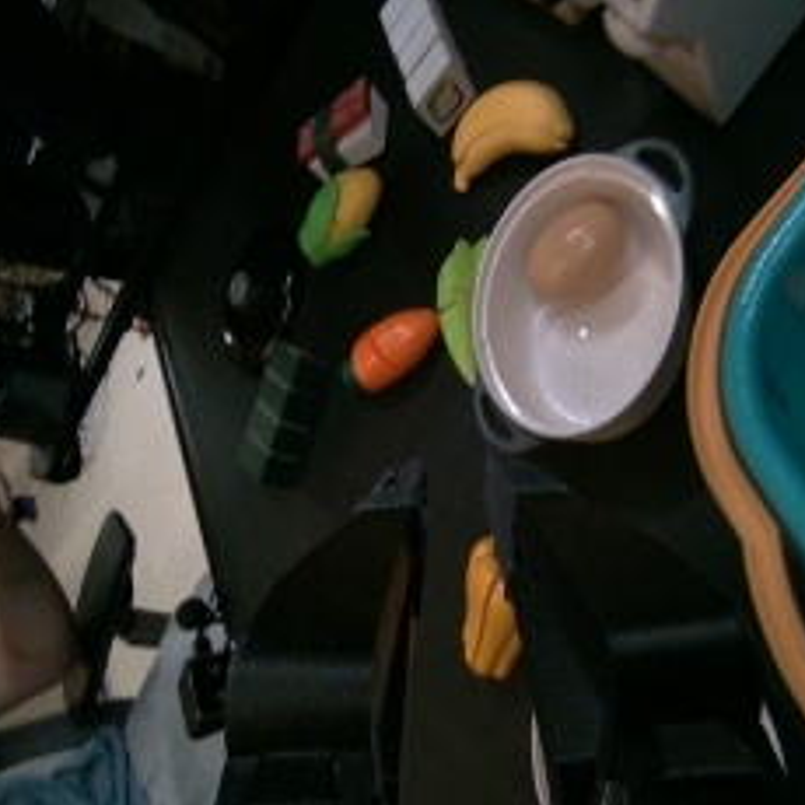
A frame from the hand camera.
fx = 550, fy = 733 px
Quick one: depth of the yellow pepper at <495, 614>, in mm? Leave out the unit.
327
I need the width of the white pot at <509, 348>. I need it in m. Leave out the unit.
0.12
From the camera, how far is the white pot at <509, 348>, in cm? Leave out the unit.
34
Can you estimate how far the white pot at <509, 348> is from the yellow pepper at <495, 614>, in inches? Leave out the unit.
5
